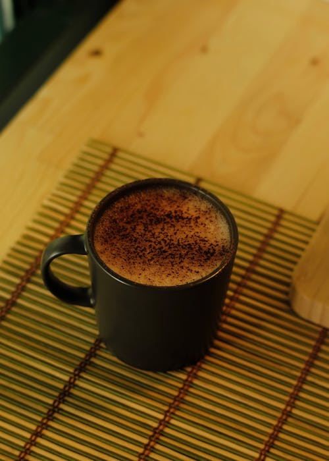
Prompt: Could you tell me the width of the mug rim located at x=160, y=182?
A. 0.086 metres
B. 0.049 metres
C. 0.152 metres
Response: A

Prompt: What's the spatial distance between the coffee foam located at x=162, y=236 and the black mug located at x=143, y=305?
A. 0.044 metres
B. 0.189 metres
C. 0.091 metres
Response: A

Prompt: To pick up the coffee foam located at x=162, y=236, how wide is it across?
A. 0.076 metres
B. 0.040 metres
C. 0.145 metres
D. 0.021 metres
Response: A

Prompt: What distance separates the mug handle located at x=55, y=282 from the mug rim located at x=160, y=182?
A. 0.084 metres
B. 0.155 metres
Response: A

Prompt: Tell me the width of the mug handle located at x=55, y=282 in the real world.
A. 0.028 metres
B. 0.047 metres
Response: A

